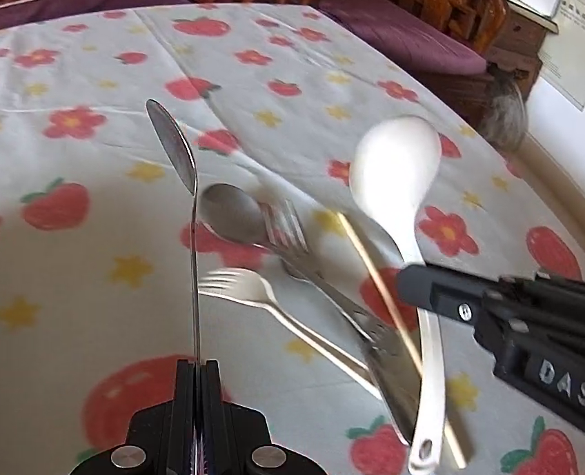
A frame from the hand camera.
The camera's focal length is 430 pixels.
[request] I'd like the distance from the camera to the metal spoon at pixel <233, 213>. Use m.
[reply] 0.281
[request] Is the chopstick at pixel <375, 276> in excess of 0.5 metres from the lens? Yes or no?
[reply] no
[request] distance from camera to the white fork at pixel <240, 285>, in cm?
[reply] 24.2
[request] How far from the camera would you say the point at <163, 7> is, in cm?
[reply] 57.0
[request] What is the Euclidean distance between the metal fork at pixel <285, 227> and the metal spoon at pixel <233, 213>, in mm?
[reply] 38
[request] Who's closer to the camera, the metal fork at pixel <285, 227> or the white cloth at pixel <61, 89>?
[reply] metal fork
